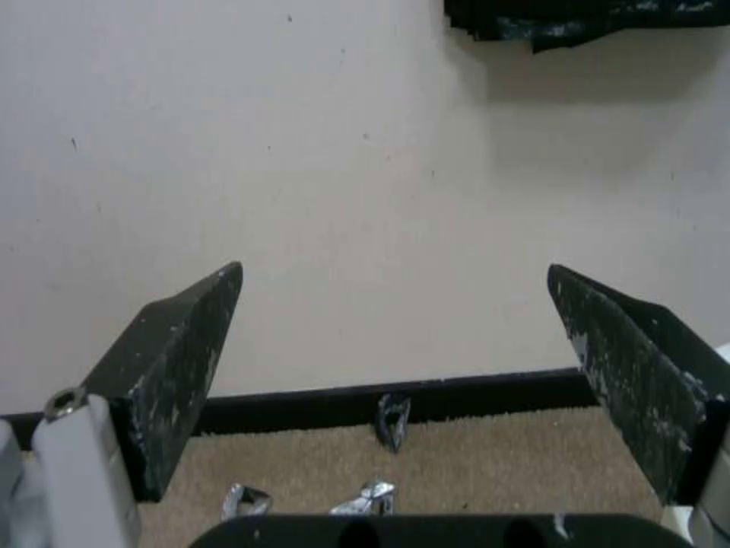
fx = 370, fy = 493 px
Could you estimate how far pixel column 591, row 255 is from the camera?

about 0.472 m

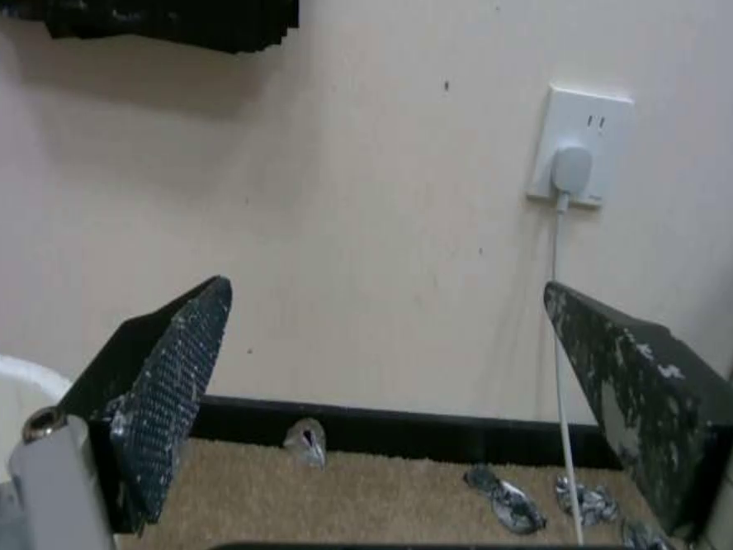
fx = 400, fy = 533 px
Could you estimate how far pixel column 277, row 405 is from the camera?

about 0.549 m

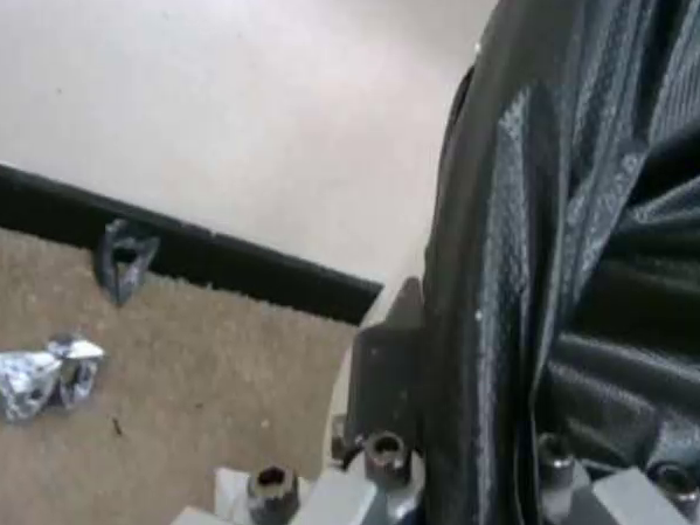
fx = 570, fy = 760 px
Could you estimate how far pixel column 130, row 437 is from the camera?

about 0.503 m

